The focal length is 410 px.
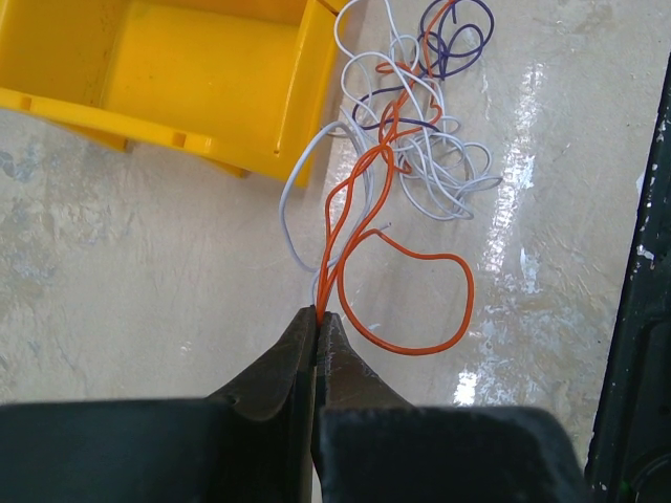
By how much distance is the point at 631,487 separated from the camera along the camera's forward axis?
23.0cm

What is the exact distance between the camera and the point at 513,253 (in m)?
0.26

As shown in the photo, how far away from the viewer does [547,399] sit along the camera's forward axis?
0.25 metres

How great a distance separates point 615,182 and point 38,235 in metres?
0.40

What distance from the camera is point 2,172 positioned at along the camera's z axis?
30.1cm

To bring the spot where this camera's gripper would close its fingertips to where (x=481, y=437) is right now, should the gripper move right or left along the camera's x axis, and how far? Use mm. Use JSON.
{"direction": "right", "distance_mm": 19}

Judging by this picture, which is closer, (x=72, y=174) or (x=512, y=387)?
(x=512, y=387)

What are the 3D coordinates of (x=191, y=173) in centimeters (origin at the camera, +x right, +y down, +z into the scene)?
(-10.5, -5.6, 28.3)

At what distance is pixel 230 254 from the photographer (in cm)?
27.8

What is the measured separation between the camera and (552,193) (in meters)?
0.25

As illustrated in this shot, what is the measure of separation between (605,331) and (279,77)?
0.26 metres

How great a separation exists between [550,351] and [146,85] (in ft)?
1.06

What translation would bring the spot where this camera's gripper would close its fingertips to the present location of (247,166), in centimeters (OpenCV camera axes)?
(-4.1, -7.1, 6.7)

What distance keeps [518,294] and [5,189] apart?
0.37 metres

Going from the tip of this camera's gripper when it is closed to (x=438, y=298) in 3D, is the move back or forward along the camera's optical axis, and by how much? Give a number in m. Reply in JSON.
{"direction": "forward", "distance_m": 0.112}

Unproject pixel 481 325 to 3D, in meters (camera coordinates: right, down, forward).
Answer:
(0.088, 0.044, 0.256)

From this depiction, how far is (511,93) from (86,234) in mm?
306

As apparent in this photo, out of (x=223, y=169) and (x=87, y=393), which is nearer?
(x=223, y=169)

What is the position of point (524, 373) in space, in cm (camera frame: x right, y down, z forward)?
(11.3, 7.4, 25.2)

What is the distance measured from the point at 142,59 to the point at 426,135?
0.21 meters

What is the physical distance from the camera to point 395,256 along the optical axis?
0.26 meters

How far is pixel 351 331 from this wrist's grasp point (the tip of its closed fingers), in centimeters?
12.1

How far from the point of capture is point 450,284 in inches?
10.20

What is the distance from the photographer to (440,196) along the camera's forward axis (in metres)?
0.26

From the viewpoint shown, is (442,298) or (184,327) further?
(184,327)
